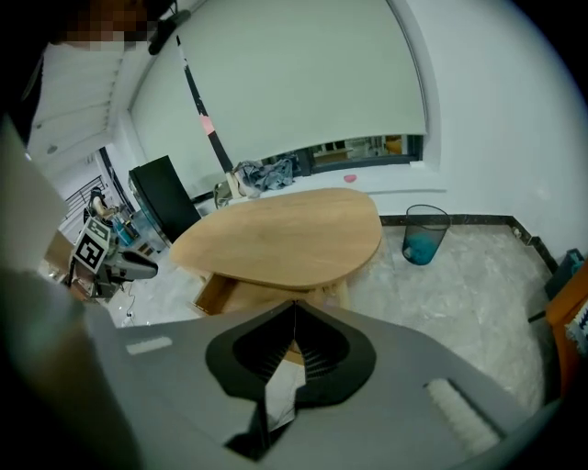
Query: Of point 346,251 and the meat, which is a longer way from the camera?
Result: Not visible.
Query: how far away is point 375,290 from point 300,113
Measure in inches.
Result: 46.7 inches.
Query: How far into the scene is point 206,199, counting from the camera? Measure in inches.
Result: 68.1 inches.
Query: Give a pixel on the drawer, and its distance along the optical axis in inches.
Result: 213,292, 15.2 inches
